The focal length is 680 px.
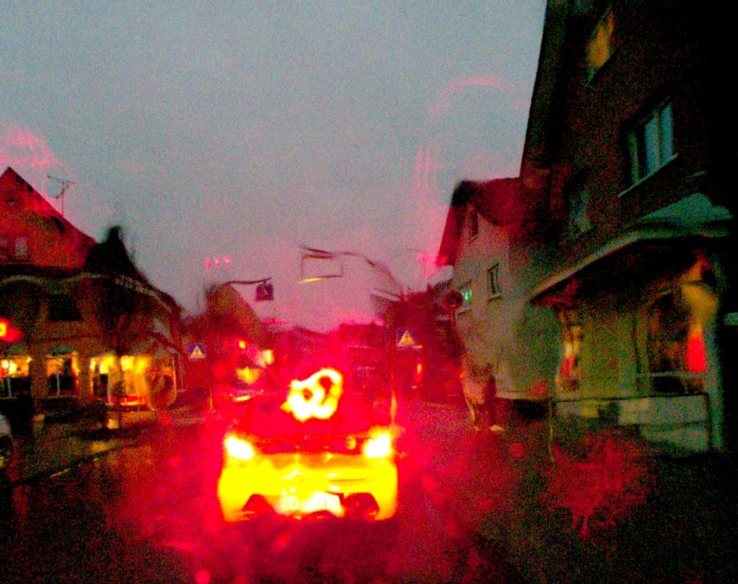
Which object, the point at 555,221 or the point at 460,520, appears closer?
the point at 460,520

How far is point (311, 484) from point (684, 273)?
331 inches

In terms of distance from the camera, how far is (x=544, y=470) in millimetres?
9775

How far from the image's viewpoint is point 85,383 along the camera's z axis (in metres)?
35.2

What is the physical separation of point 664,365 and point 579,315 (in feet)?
10.3

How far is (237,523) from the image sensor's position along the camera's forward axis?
19.1 feet

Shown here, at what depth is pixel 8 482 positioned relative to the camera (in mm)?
10398

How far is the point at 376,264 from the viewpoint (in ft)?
80.3

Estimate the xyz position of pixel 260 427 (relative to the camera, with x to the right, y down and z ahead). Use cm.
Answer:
(-98, 120, 603)

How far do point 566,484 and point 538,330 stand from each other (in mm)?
15384

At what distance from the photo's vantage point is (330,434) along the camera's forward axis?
6.02 meters

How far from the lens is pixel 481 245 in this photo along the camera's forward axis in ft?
90.5

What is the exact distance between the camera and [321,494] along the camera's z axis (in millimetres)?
5841

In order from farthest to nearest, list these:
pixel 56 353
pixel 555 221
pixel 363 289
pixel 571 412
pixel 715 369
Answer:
pixel 56 353 > pixel 363 289 > pixel 555 221 > pixel 571 412 > pixel 715 369

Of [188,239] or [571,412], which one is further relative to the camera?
[188,239]

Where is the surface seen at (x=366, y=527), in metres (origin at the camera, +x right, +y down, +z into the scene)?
(-0.03, 2.03, 5.78)

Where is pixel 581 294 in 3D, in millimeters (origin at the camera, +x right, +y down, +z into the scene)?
(4803, 109, 16159)

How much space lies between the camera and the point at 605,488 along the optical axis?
8.19 m

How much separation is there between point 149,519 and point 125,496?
1.63 metres

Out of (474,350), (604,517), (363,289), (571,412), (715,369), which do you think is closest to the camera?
(604,517)

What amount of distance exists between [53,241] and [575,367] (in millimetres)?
28924

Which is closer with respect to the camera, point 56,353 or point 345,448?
point 345,448

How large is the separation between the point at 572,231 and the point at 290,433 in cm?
1325
